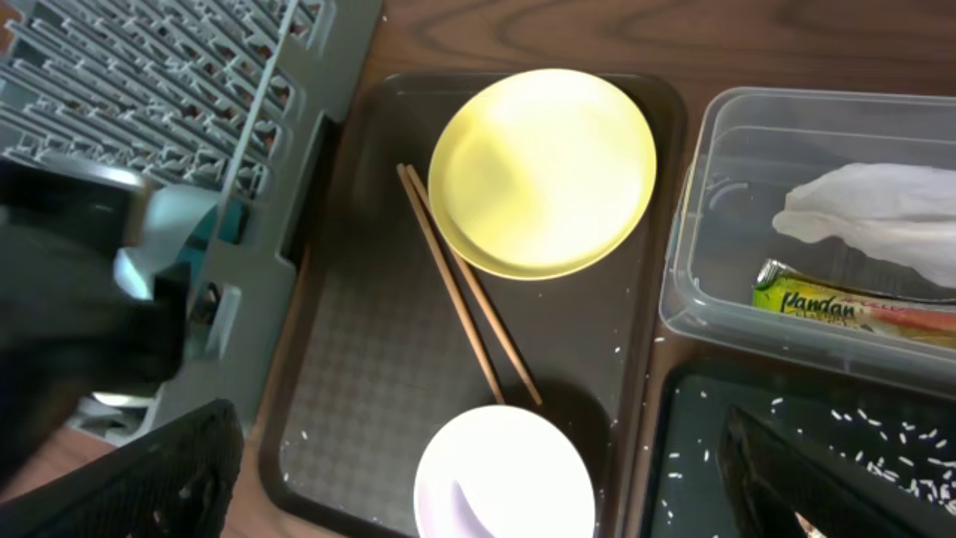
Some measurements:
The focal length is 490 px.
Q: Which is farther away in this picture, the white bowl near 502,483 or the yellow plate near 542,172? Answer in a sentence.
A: As for the white bowl near 502,483 and the yellow plate near 542,172, the farther away is the yellow plate.
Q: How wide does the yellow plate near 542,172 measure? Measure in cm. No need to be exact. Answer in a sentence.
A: In reality, the yellow plate near 542,172 is 18 centimeters wide.
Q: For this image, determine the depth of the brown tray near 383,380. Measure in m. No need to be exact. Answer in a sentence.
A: From the viewpoint of this photo, the brown tray near 383,380 is 0.41 meters away.
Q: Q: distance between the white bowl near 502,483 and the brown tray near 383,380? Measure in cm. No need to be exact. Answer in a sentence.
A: The real-world distance between the white bowl near 502,483 and the brown tray near 383,380 is approximately 13 centimeters.
